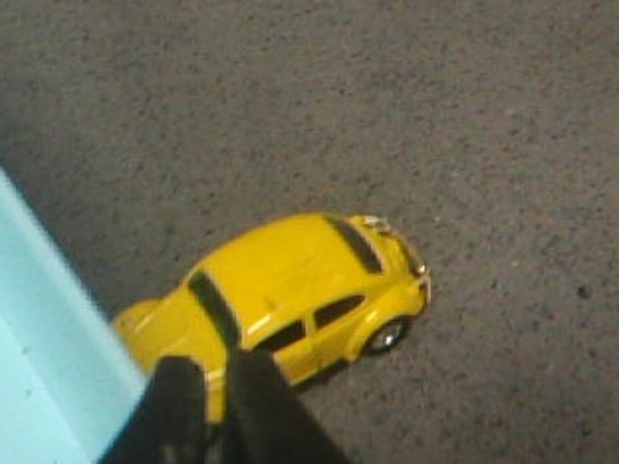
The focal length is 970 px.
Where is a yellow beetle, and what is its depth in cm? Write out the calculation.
Position in the image: (322, 292)
Edges: (243, 234), (305, 377)
Apparent size = √((305 - 243)² + (377 - 234)²) = 156 px
Actual size ≈ 4.8 cm
Distance = focal length · actual size / apparent size = 970 · 4.8 / 156 = 29.8 cm
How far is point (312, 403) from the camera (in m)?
0.301
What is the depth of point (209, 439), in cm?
20.7
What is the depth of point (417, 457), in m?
0.288
